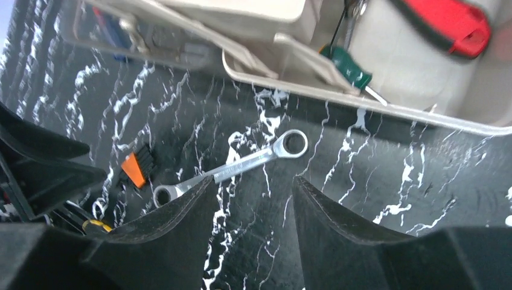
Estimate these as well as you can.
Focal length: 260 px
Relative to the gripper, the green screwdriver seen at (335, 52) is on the right.
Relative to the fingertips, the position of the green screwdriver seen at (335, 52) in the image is higher.
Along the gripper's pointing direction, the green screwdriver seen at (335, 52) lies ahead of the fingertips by 0.157 m.
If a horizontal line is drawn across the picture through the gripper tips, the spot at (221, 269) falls below it.
